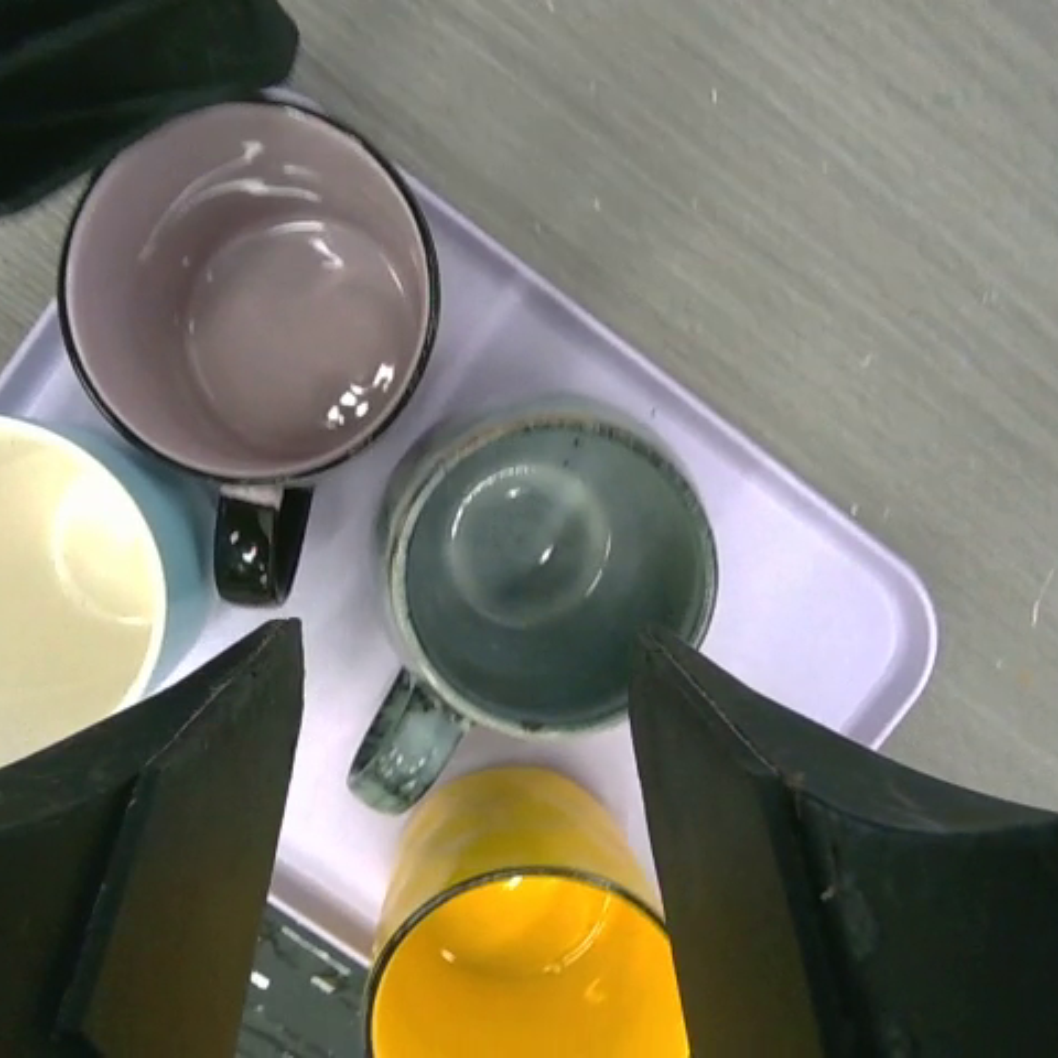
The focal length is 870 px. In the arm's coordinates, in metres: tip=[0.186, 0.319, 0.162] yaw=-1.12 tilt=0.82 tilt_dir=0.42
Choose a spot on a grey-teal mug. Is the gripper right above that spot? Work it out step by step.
Grey-teal mug: pixel (543, 534)
Spot straight below the gripper: (457, 573)
Gap right in the picture ≈ 0.028 m
Gap up in the picture ≈ 0.013 m
Picture right, in the arm's axes = (cos(yaw), sin(yaw)) = (cos(-1.12), sin(-1.12)) = (0.436, -0.900)
Picture up, in the arm's axes = (-sin(yaw), cos(yaw)) = (0.900, 0.436)
Move = gap right * picture right + gap up * picture up = 0.028 * (0.436, -0.900) + 0.013 * (0.900, 0.436) = (0.024, -0.020) m
Goal = tip + move = (0.186, 0.319) + (0.024, -0.020) = (0.210, 0.299) m
Length of the move = sqrt(0.024^2 + (-0.020)^2) = 0.031 m
Lined up (within 0.02 m)? 0.031 >= 0.02, so no
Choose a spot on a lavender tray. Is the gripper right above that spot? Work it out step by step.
Lavender tray: pixel (827, 627)
Spot straight below the gripper: (457, 573)
Gap right in the picture ≈ 0.129 m
Gap up in the picture ≈ -0.021 m
Picture right, in the arm's axes = (cos(yaw), sin(yaw)) = (cos(-1.12), sin(-1.12)) = (0.436, -0.900)
Picture up, in the arm's axes = (-sin(yaw), cos(yaw)) = (0.900, 0.436)
Move = gap right * picture right + gap up * picture up = 0.129 * (0.436, -0.900) + (-0.021) * (0.900, 0.436) = (0.037, -0.125) m
Goal = tip + move = (0.186, 0.319) + (0.037, -0.125) = (0.223, 0.194) m
Length of the move = sqrt(0.037^2 + (-0.125)^2) = 0.130 m
Lined up (within 0.02 m)? 0.130 >= 0.02, so no
